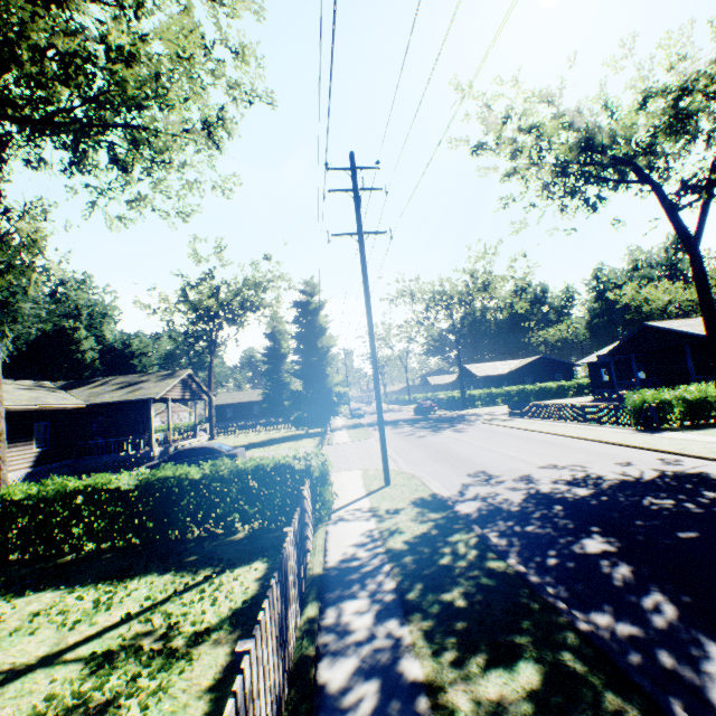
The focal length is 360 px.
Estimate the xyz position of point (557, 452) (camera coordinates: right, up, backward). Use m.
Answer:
(8.25, -3.90, -14.78)

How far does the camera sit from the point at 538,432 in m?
20.8

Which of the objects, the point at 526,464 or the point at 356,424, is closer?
the point at 526,464

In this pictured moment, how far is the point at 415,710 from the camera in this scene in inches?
134

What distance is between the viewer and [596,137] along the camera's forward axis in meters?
18.0

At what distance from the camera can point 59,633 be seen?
5.46m

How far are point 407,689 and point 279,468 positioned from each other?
5684 millimetres

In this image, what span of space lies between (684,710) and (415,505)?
6486mm

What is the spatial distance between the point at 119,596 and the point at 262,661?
16.5ft

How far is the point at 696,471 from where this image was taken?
405 inches

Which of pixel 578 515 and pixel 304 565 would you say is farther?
pixel 578 515

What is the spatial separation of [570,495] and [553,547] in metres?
3.38

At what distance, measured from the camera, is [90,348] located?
2005 inches

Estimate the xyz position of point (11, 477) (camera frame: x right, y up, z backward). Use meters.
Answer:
(-18.01, -6.20, -18.62)

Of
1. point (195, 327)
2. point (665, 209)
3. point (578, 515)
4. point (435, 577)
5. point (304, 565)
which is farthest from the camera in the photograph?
point (195, 327)

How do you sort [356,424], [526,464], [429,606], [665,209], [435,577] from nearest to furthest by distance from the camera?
[429,606]
[435,577]
[526,464]
[665,209]
[356,424]

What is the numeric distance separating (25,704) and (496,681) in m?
5.30

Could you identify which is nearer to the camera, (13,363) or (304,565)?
(304,565)

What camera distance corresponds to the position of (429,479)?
41.3 feet

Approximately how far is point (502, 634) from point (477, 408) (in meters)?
45.0

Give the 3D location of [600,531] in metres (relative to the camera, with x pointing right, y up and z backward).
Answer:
(4.75, -3.41, -7.02)

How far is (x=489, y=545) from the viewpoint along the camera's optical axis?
22.0 ft

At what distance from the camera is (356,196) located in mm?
12969
